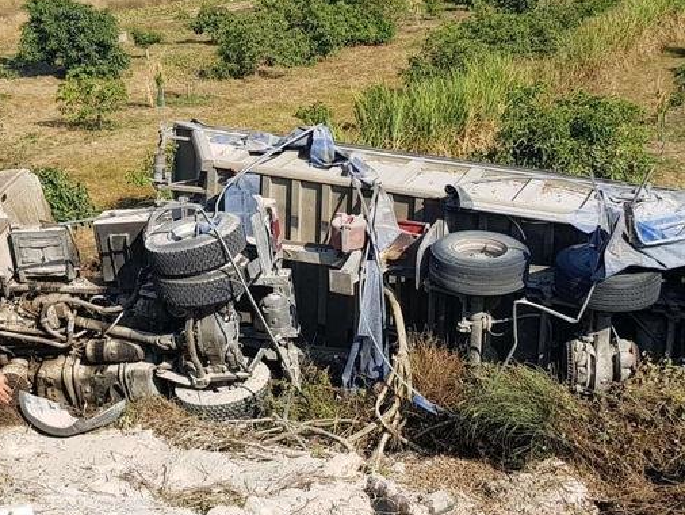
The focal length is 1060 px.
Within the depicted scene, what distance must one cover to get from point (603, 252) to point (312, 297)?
7.67 ft

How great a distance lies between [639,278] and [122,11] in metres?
26.7

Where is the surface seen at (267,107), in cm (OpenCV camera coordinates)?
(-133, -265, 1878)

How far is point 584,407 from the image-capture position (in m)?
6.59

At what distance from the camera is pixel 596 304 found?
687cm

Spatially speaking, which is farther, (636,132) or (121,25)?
(121,25)

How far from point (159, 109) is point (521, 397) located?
13457 mm

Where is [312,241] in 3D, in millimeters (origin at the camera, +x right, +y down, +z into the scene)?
(-236, -124, 8331)

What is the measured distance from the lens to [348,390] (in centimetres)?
745

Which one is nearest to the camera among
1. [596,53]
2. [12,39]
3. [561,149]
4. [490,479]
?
[490,479]

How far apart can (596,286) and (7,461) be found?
392 centimetres

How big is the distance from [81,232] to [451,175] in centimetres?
484

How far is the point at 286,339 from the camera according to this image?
24.8 ft

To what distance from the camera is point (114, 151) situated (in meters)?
16.0

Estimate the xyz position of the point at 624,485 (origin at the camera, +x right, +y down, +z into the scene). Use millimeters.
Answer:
(1650, 1328, 6290)

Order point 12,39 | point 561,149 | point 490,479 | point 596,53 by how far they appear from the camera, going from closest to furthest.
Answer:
point 490,479 < point 561,149 < point 596,53 < point 12,39

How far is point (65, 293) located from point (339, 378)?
6.87 ft

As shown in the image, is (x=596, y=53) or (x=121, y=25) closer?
(x=596, y=53)

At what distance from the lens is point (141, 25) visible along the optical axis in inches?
1117

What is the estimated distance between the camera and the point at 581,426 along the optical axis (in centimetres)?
650

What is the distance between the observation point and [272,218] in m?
8.16

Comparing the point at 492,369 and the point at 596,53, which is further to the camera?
the point at 596,53

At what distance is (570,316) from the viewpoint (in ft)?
23.6
